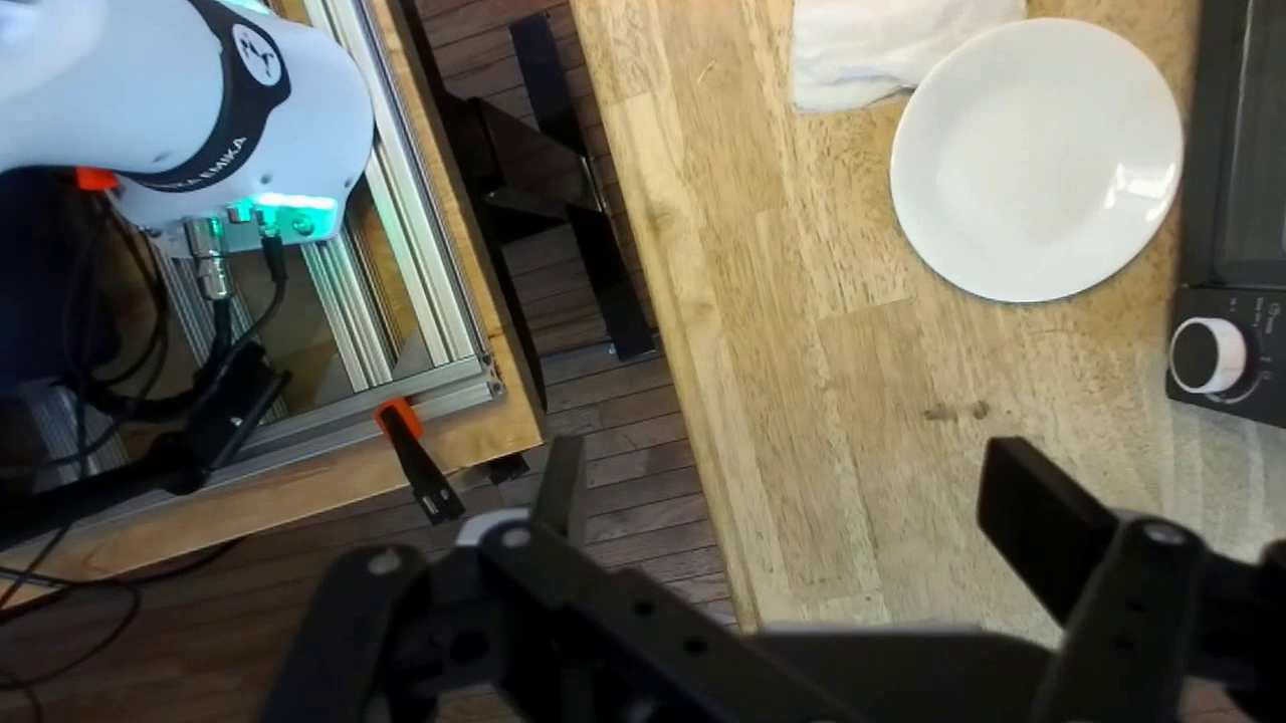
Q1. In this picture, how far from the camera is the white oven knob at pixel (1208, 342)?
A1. 16 in

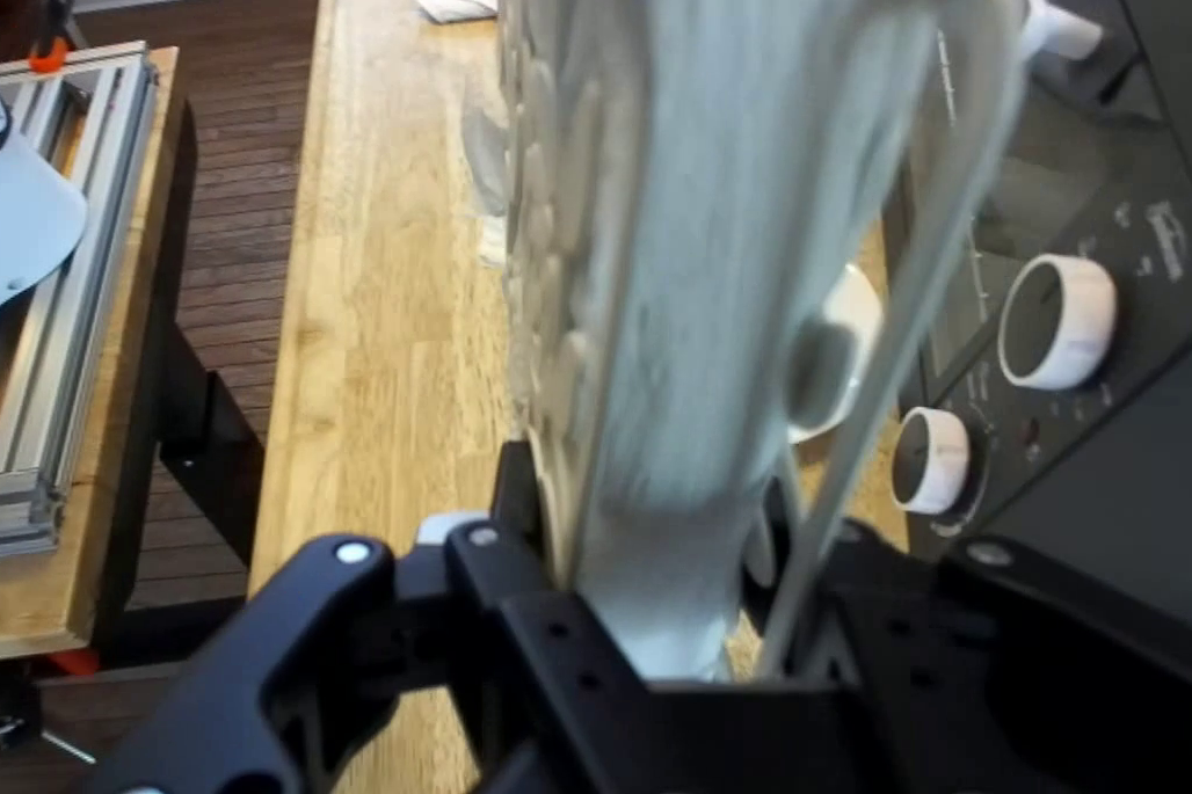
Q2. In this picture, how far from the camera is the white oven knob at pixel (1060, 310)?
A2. 10 in

